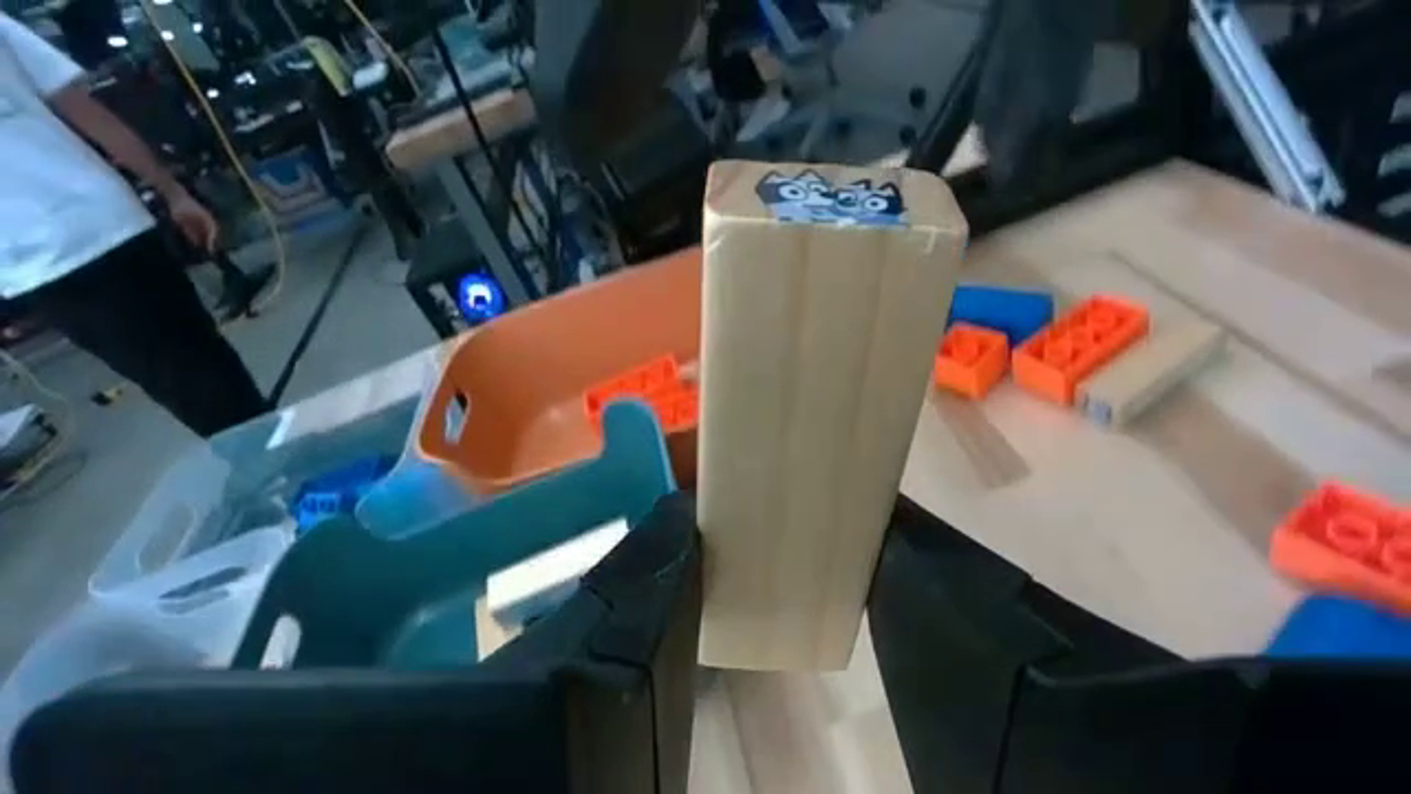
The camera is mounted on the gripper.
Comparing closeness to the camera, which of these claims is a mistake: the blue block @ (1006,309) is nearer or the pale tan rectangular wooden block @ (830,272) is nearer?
the blue block is nearer
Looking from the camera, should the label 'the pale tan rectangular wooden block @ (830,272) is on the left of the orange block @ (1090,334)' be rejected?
no
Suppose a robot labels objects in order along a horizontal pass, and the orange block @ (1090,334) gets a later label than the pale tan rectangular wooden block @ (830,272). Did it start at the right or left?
left
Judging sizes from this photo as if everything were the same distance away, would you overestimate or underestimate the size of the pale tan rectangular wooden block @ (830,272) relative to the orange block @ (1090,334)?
overestimate
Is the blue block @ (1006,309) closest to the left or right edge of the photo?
right
